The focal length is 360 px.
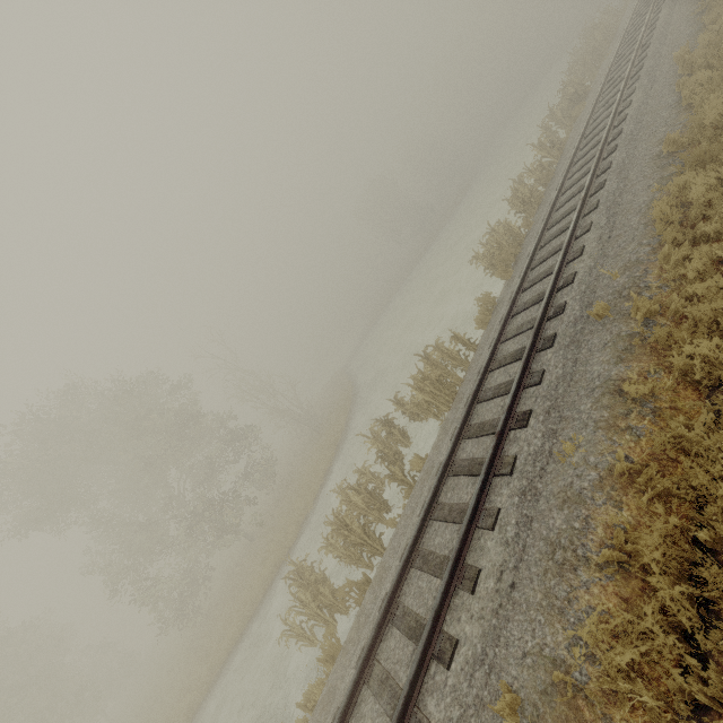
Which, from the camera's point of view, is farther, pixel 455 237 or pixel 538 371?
pixel 455 237

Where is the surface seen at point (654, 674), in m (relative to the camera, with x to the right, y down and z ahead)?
(2.97, 3.18, 3.67)

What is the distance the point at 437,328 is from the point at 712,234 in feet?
46.8

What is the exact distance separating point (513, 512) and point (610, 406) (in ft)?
7.37

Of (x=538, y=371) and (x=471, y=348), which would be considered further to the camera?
(x=471, y=348)

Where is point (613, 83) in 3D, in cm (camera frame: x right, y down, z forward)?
(1099, -1212, 1573)

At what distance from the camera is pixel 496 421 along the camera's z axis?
300 inches

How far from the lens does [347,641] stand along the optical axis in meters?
7.93

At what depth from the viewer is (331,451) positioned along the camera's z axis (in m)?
23.5

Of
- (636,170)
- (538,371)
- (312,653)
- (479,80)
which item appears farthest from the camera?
(479,80)

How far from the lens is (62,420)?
22250mm

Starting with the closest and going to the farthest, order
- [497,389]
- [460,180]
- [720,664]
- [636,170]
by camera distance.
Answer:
[720,664]
[497,389]
[636,170]
[460,180]

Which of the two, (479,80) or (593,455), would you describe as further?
(479,80)

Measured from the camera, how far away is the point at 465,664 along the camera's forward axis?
16.0ft

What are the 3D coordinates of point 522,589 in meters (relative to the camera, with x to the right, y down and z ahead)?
(2.21, 3.13, 4.96)

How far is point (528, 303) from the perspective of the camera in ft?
32.0

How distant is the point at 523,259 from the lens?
1247 centimetres

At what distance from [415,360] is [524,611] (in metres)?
15.9

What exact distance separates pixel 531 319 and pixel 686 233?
10.7 ft

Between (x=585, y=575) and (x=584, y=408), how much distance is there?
259 cm

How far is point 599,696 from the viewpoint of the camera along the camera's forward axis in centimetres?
373

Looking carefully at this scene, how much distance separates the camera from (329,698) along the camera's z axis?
23.7 ft

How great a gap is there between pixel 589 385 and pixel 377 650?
6061 millimetres
